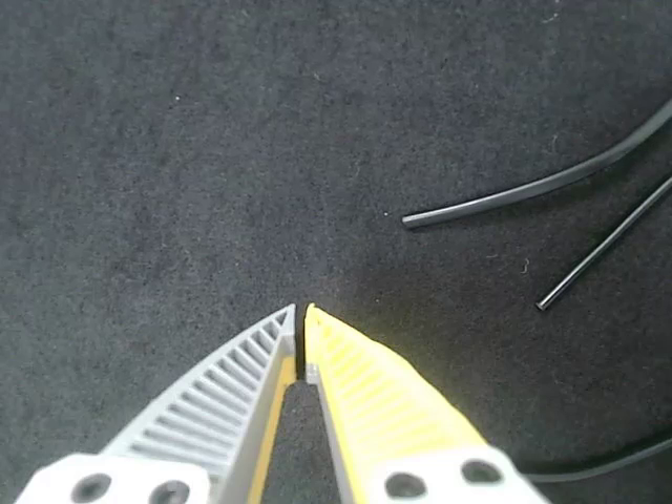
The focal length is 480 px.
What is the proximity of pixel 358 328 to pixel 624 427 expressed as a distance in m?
0.088

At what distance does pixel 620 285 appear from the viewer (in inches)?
5.75

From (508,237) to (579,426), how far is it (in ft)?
0.207

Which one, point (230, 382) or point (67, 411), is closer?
point (230, 382)

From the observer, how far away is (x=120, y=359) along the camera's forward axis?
15.9 centimetres

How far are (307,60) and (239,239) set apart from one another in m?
0.060

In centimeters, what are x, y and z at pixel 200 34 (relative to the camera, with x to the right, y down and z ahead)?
(-3.9, -6.7, 15.1)

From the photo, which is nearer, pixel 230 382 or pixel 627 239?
pixel 230 382

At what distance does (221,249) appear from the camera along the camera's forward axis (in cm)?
15.4

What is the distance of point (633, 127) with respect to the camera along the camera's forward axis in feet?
0.471

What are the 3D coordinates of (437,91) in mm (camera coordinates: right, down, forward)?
(34, -47, 147)

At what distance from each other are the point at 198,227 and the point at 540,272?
0.355 feet

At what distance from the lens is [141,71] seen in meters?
0.153

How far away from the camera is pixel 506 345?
0.150m

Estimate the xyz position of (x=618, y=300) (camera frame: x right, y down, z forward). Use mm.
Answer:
(90, 17, 146)

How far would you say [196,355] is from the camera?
0.515 ft

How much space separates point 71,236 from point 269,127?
0.244 ft

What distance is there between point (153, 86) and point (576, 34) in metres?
0.131

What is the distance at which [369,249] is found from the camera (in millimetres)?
151

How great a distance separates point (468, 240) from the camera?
0.149 m
